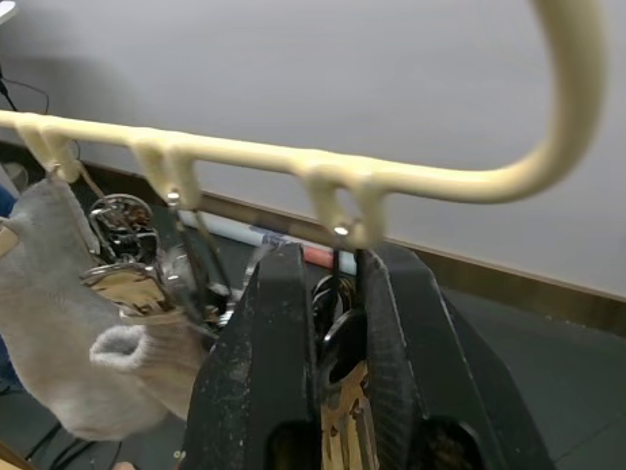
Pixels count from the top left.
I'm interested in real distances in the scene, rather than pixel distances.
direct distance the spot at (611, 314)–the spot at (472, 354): 110.6 cm
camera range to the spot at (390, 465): 7.1 cm
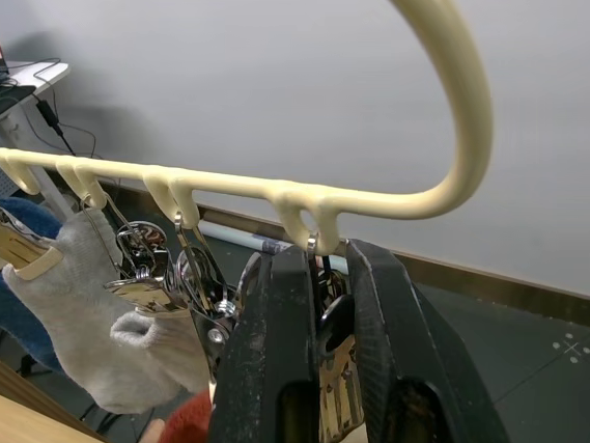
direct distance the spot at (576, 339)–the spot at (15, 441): 110.0 cm
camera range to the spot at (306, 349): 6.4 cm
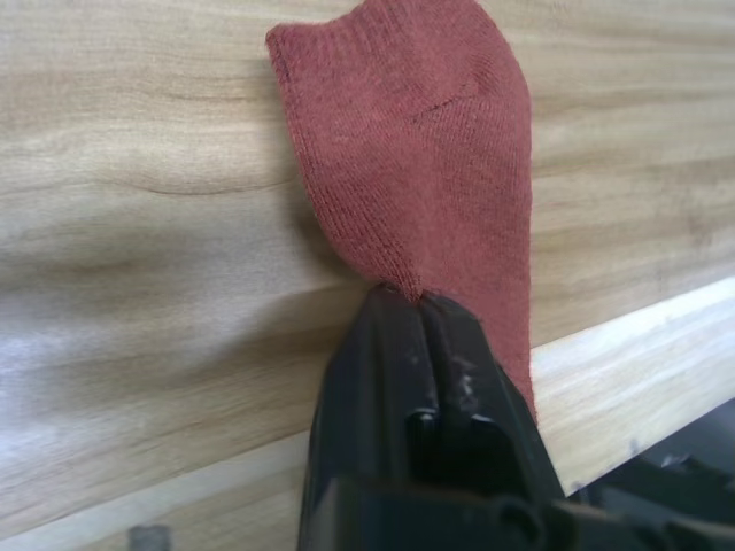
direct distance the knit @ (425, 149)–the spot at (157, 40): 6.5 cm
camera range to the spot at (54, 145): 9.0 cm
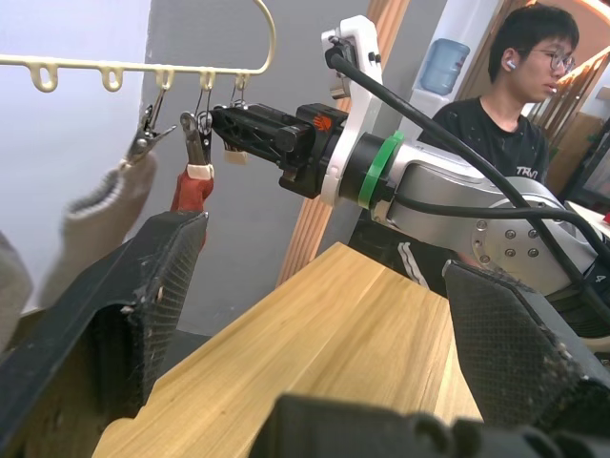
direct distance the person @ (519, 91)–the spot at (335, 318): 90.2 cm
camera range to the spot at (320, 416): 4.8 cm
